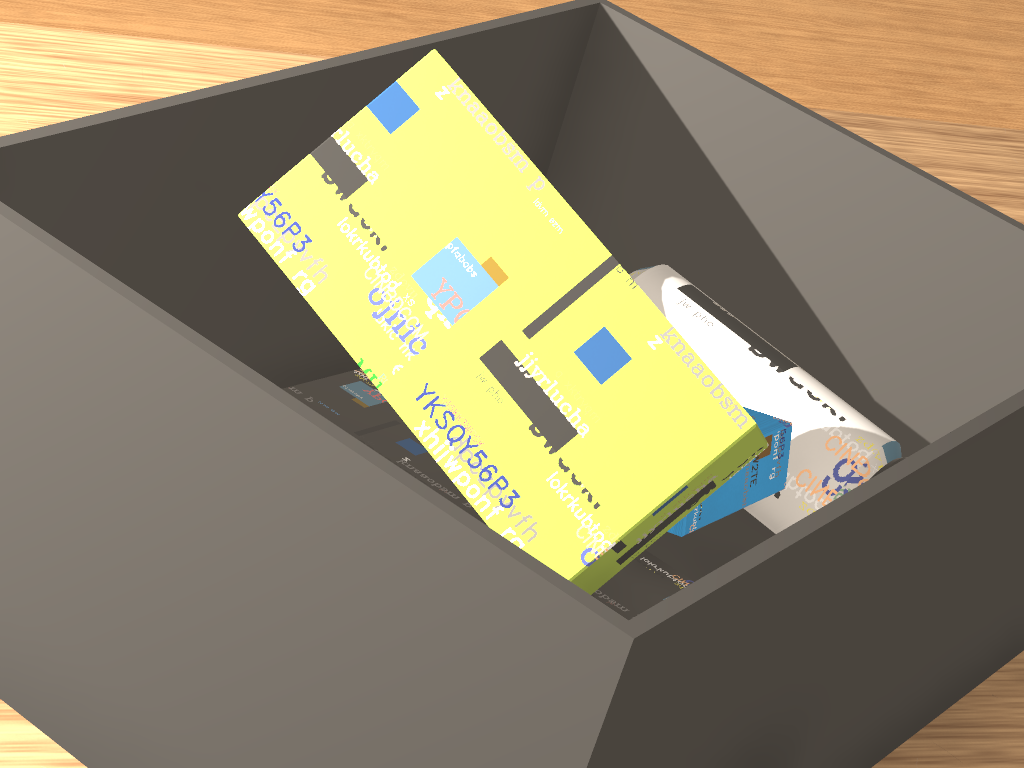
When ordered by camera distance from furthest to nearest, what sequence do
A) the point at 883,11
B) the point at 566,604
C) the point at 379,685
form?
the point at 883,11, the point at 379,685, the point at 566,604

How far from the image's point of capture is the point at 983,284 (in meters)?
1.060

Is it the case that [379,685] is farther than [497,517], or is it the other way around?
[497,517]

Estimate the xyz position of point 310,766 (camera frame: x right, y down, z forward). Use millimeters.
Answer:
(-63, 120, 798)

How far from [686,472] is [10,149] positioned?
0.253 m

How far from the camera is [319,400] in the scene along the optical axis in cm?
98.3

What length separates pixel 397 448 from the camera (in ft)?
3.179

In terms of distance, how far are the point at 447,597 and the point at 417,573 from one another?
12mm

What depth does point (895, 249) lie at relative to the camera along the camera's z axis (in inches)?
42.55

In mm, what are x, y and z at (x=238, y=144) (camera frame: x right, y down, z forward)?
(-104, -91, 969)

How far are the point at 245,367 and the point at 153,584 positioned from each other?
3.47 inches

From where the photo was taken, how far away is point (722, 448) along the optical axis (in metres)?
0.859

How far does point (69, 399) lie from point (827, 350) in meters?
0.405

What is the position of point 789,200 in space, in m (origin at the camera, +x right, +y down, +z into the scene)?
(0.120, -0.080, 1.105)

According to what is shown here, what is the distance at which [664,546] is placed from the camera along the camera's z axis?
108.1 centimetres

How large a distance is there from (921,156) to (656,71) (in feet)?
1.538

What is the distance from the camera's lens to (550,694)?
732mm

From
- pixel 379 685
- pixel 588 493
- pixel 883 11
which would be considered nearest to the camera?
pixel 379 685

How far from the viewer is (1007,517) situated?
962 millimetres

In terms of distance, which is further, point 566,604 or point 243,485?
point 243,485

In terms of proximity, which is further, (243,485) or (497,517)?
(497,517)

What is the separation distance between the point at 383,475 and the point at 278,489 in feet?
0.142

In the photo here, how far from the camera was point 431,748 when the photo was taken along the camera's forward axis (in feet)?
2.512
